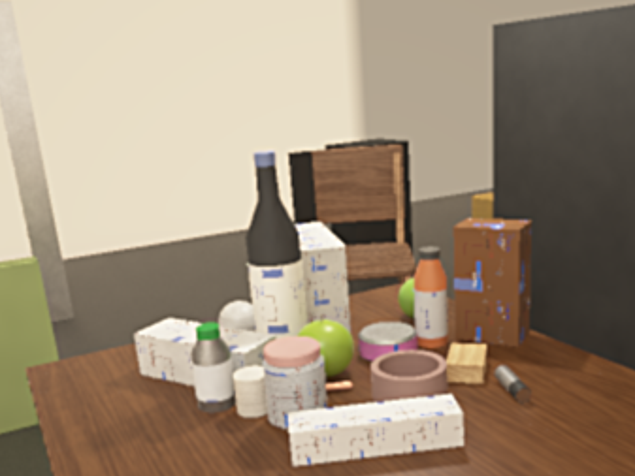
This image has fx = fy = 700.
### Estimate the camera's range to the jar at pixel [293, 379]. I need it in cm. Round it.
78 centimeters.

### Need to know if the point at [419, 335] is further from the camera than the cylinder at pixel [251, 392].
Yes.

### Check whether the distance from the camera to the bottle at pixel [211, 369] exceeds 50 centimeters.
Yes.

